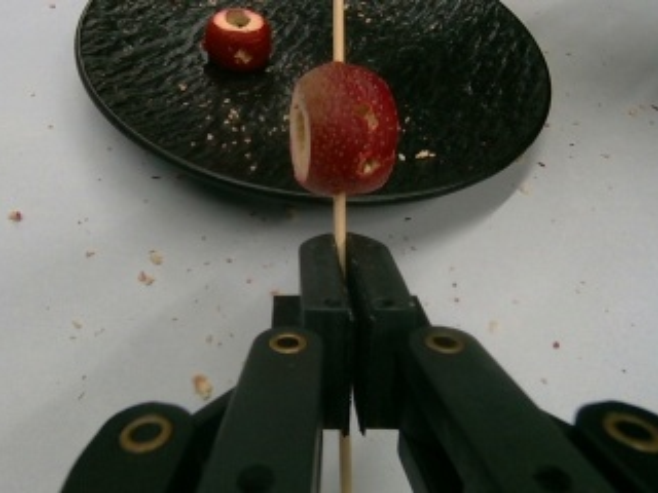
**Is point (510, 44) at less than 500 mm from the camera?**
yes

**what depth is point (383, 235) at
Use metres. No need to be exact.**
0.17 m or so.

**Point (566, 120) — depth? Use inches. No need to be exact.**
Depth: 9 in.

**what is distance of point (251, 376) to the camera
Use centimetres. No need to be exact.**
The depth is 6 cm.

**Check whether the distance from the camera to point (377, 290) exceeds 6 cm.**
yes

